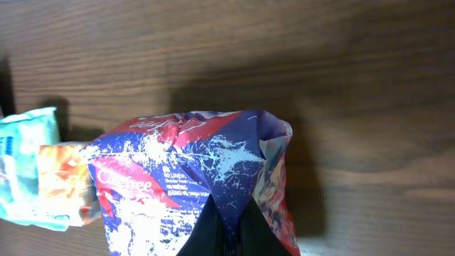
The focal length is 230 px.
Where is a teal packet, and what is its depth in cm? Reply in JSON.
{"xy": [29, 129], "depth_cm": 21.8}
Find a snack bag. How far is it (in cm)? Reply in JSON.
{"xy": [67, 188], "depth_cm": 20.0}
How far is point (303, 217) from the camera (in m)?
0.163
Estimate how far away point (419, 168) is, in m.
0.138
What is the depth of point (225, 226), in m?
0.068
